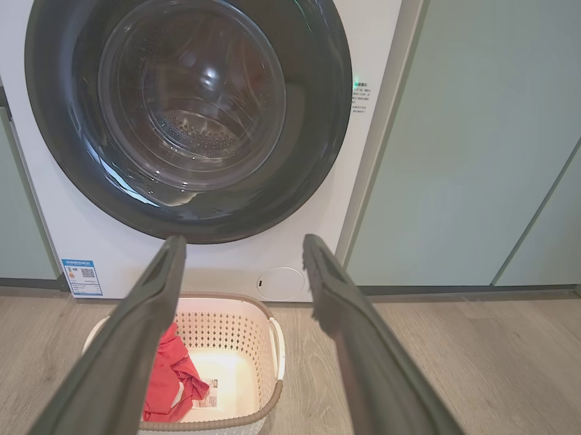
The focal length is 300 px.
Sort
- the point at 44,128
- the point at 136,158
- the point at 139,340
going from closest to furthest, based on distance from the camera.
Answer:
the point at 139,340 → the point at 44,128 → the point at 136,158

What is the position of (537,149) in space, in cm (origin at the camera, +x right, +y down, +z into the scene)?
(48.1, -13.4, 62.5)

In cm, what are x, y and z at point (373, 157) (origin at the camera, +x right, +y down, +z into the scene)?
(15.1, -11.1, 57.5)

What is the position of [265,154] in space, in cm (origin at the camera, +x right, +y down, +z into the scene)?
(-4.4, -10.8, 51.2)

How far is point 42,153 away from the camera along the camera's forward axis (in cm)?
45.6

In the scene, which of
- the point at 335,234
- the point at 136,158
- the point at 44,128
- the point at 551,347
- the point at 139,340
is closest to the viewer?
the point at 139,340

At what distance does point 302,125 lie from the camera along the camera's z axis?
477 mm

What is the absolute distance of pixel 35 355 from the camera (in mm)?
554

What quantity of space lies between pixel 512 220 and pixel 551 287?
365 millimetres

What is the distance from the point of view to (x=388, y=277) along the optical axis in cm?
75.9

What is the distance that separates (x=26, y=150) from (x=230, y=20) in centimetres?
40.3

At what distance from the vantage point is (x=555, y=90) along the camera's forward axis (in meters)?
0.56

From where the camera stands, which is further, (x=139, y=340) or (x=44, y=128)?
(x=44, y=128)

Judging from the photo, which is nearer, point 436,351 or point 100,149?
point 100,149

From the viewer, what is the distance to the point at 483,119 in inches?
22.26

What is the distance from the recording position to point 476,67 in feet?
1.67

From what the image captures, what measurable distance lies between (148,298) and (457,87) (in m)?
0.59

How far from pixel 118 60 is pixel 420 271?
765 mm

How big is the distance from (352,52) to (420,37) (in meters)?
0.11

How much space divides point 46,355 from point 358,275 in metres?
0.70

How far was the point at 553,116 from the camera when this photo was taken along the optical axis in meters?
0.59

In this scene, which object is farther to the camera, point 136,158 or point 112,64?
point 136,158

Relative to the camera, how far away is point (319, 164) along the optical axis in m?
0.50
